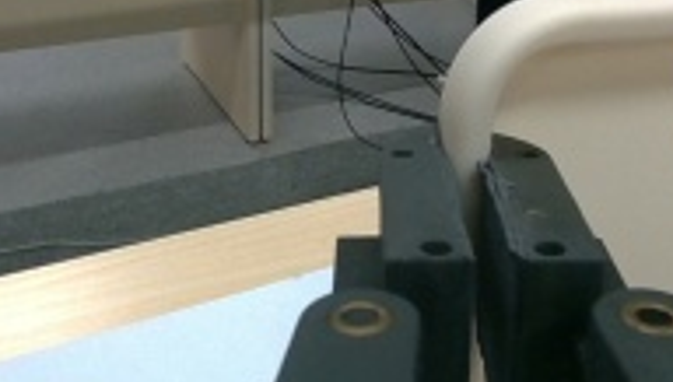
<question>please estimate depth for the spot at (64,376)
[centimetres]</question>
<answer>40.1 centimetres</answer>
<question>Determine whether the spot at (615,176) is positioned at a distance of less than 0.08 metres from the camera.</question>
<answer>no</answer>
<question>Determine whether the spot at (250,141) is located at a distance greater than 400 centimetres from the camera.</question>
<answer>no</answer>
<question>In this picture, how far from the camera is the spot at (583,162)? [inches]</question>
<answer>5.9 inches</answer>
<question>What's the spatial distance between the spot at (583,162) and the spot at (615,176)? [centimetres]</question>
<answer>1.2 centimetres</answer>
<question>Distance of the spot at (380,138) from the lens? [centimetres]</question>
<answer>195.2 centimetres</answer>
